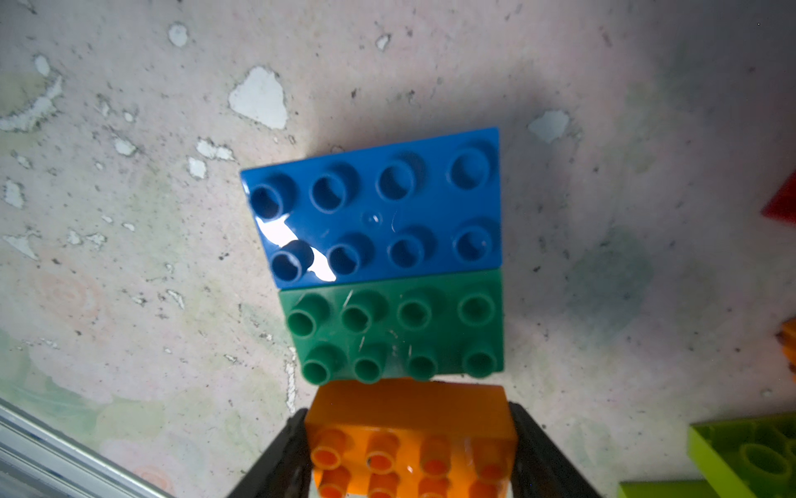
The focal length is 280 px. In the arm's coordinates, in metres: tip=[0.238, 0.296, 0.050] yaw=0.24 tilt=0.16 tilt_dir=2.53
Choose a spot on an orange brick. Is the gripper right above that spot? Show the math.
Orange brick: at (408, 403)
Spot straight below the gripper: (403, 417)
Error right in the picture ≈ 0.003 m
Error up in the picture ≈ 0.011 m
Picture right, in the arm's axes = (cos(yaw), sin(yaw)) = (cos(0.24), sin(0.24)) = (0.971, 0.238)
Picture up, in the arm's axes = (-sin(yaw), cos(yaw)) = (-0.238, 0.971)
Move = error right × picture right + error up × picture up = 0.003 × (0.971, 0.238) + 0.011 × (-0.238, 0.971) = (0.000, 0.011) m
New position = tip + move = (0.238, 0.296) + (0.000, 0.011) = (0.238, 0.307) m
Length of the move = √(0.000² + 0.011²) = 0.011 m
Lined up (within 0.02 m)? 0.011 < 0.02, so yes
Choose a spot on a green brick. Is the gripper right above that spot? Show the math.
Green brick: at (396, 328)
Spot straight below the gripper: (403, 417)
Error right in the picture ≈ -0.002 m
Error up in the picture ≈ 0.034 m
Picture right, in the arm's axes = (cos(yaw), sin(yaw)) = (cos(0.24), sin(0.24)) = (0.971, 0.238)
Picture up, in the arm's axes = (-sin(yaw), cos(yaw)) = (-0.238, 0.971)
Move = error right × picture right + error up × picture up = -0.002 × (0.971, 0.238) + 0.034 × (-0.238, 0.971) = (-0.010, 0.033) m
New position = tip + move = (0.238, 0.296) + (-0.010, 0.033) = (0.228, 0.329) m
Length of the move = √((-0.010)² + 0.033²) = 0.034 m
Lined up (within 0.02 m)? 0.034 ≥ 0.02, so no
